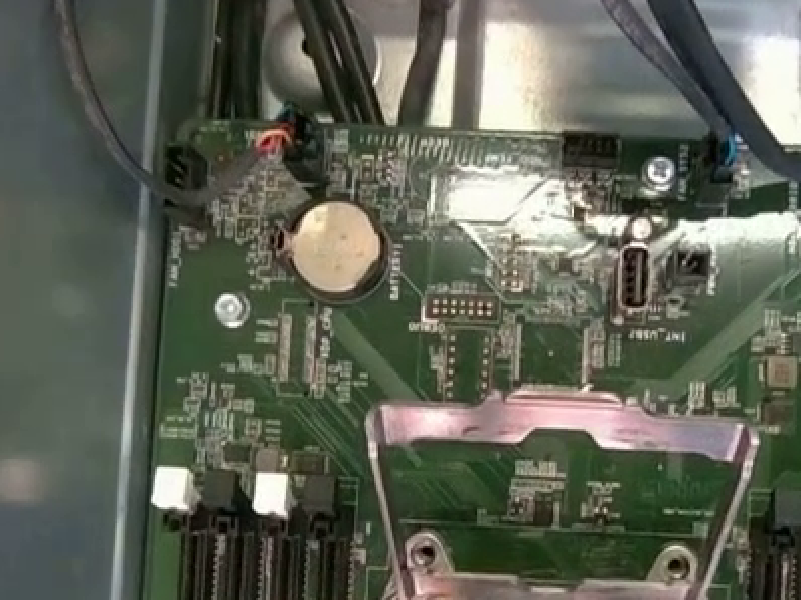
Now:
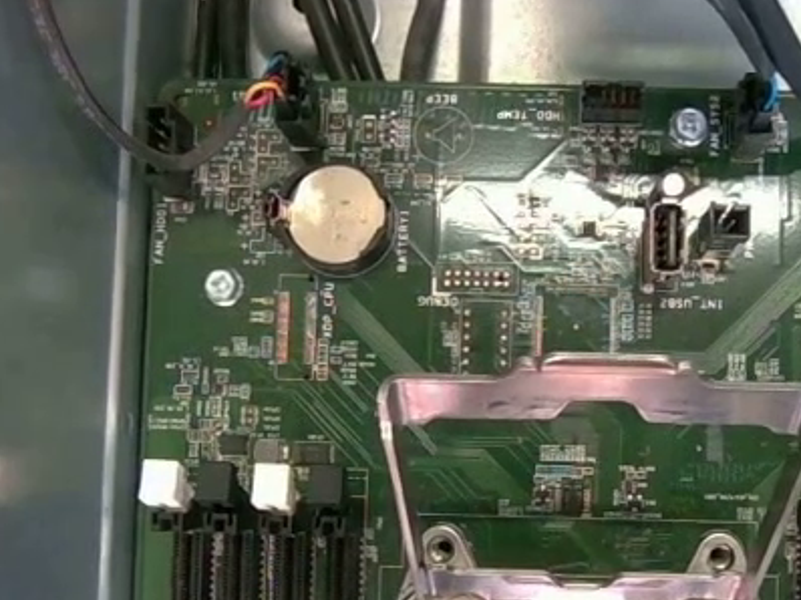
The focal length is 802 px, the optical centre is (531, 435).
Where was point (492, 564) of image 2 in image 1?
[468, 569]
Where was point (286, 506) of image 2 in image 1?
[284, 512]
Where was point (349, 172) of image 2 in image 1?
[348, 208]
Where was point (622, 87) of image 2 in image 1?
[598, 137]
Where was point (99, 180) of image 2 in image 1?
[121, 211]
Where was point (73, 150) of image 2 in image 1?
[100, 187]
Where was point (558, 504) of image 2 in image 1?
[531, 515]
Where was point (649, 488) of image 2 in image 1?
[613, 502]
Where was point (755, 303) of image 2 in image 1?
[716, 336]
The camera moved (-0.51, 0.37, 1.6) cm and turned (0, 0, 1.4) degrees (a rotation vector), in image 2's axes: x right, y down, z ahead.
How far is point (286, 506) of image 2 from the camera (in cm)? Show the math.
Same point in image 1: (284, 512)
Lens distortion: small
Corrected for the turn = (284, 512) rotated by (0, 0, -1.4) degrees = (286, 518)
Disparity in y = 518 - 506 = 12 px
Pixels from centre = 518 - 435 = 83 px
Depth = (focal length * move down - pixels from centre * move ahead) / disparity = (802 * 0.37 - 83 * 1.6) / 12 = (296.74 - 132.8) / 12 = 163.94 / 12 = 13.7 cm
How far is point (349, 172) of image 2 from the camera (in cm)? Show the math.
Same point in image 1: (348, 208)
Lens distortion: small
Corrected for the turn = (348, 208) rotated by (0, 0, -1.4) degrees = (343, 213)
Disparity in y = 213 - 172 = 41 px
Pixels from centre = 213 - 435 = -222 px
Depth = (focal length * move down - pixels from centre * move ahead) / disparity = (802 * 0.37 - (-222) * 1.6) / 41 = (296.74 - (-355.2)) / 41 = 651.94 / 41 = 15.9 cm
